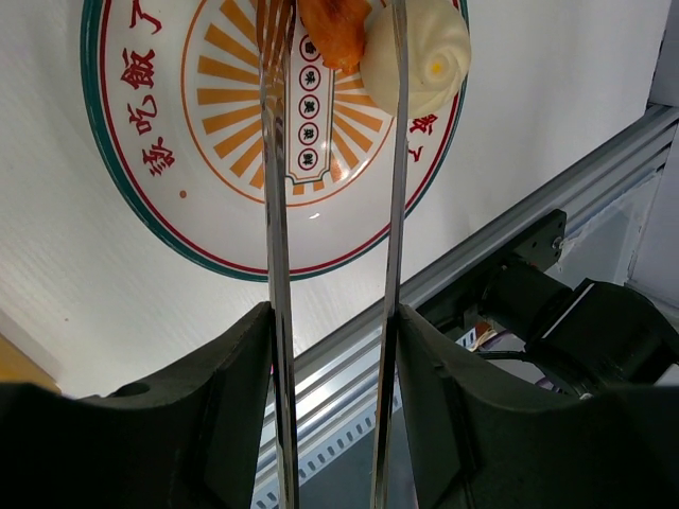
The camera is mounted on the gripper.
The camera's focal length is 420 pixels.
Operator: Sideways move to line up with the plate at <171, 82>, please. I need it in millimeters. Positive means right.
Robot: -71
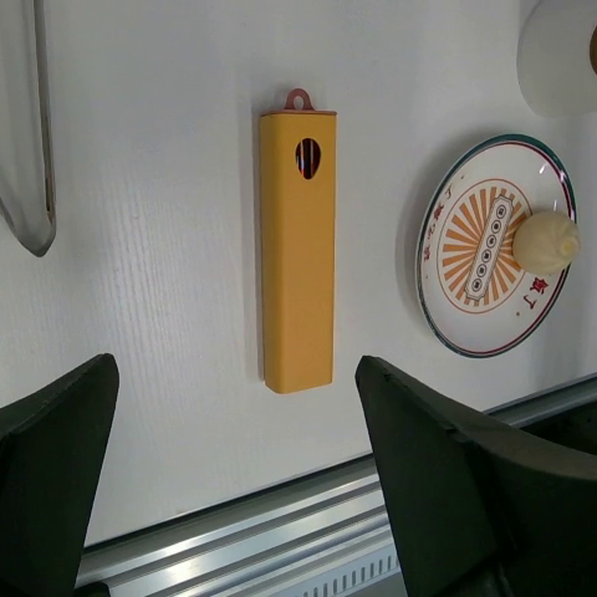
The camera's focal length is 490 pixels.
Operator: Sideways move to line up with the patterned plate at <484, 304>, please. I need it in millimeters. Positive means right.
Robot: 228
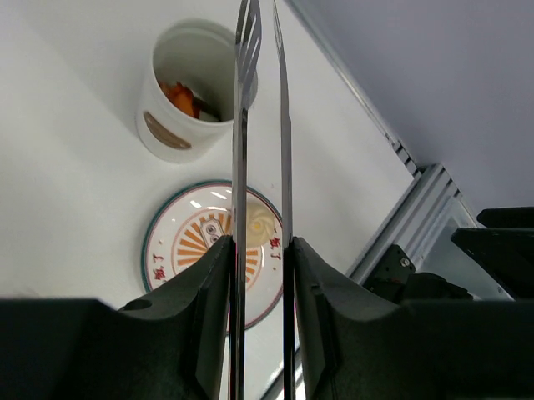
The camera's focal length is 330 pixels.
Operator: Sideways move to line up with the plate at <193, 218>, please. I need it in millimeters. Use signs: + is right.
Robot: -95
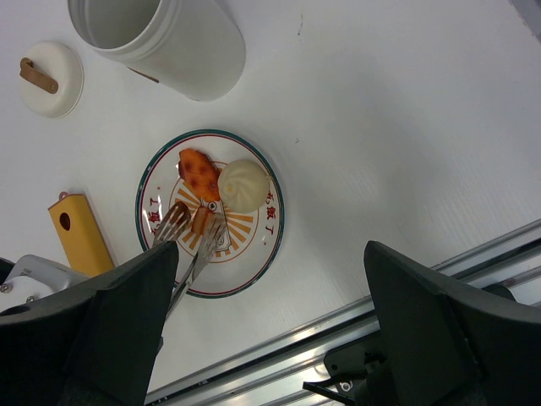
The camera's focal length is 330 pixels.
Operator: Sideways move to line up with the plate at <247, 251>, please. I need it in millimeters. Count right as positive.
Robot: -29
